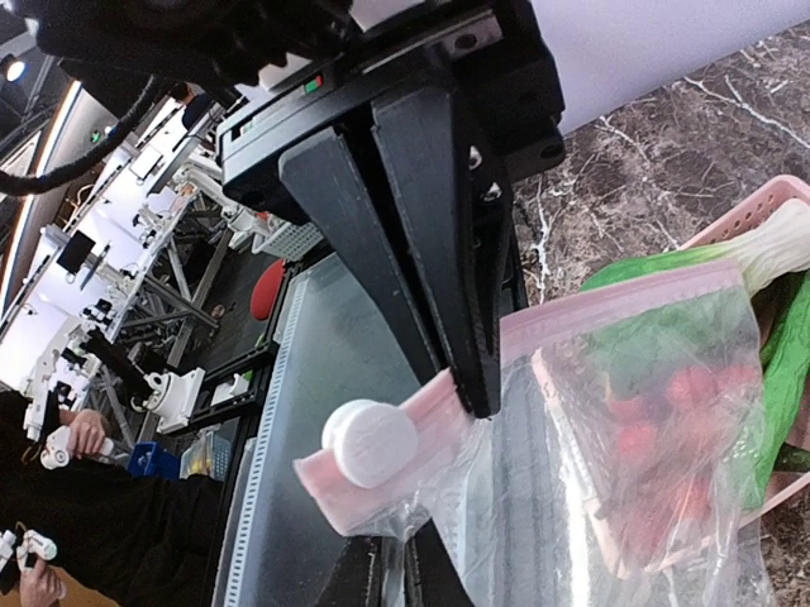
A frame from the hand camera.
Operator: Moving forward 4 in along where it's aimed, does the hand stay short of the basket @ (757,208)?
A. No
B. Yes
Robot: B.
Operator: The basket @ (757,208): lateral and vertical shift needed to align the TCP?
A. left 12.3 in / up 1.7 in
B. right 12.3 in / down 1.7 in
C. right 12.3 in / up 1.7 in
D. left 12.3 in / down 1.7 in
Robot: C.
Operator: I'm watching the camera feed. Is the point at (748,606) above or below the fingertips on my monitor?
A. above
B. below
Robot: B.
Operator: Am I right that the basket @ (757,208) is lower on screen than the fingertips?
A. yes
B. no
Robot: B.
